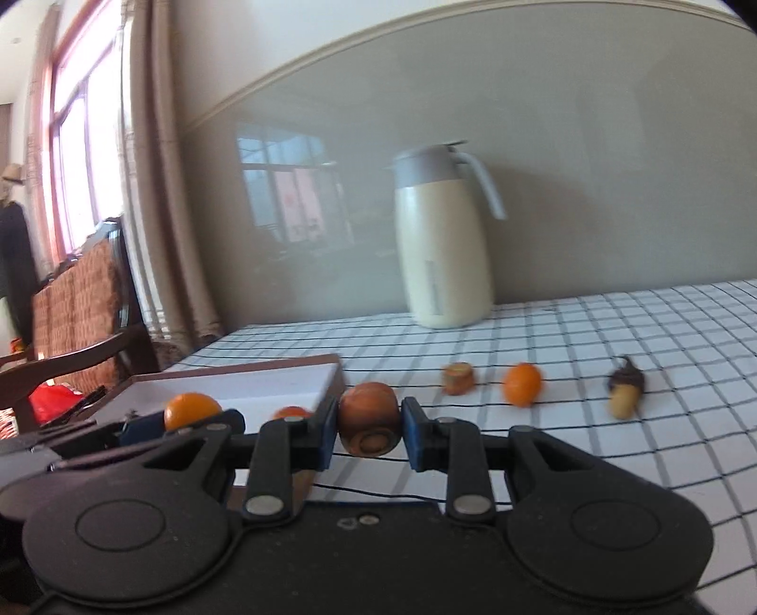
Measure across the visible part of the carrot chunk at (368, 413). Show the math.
True span: about 2.9 cm
Edges: (365, 382), (373, 457)
Span in the image = sqrt((373 - 365)^2 + (457 - 382)^2) = 75 px
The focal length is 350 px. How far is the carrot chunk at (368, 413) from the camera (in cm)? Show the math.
Distance from the camera = focal length * true span / span in the image = 350 * 2.9 / 75 = 13.5 cm
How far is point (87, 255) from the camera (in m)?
0.88
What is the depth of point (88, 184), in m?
1.12
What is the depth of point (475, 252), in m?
0.48
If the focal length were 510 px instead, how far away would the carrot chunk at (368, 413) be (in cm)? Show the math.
Distance from the camera = focal length * true span / span in the image = 510 * 2.9 / 75 = 19.7 cm
